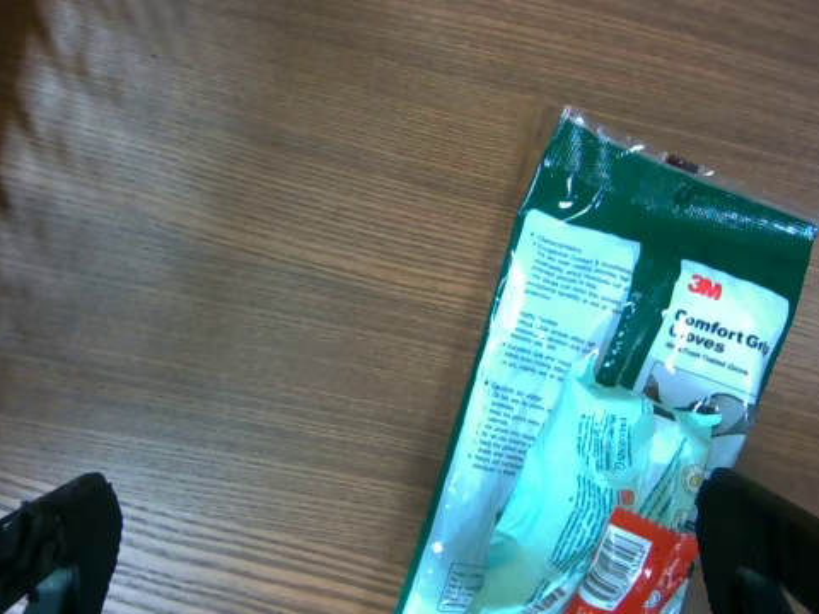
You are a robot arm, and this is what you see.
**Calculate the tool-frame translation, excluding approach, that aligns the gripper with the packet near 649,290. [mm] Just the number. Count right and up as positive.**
105, -27

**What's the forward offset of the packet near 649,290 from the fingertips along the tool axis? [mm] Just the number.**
150

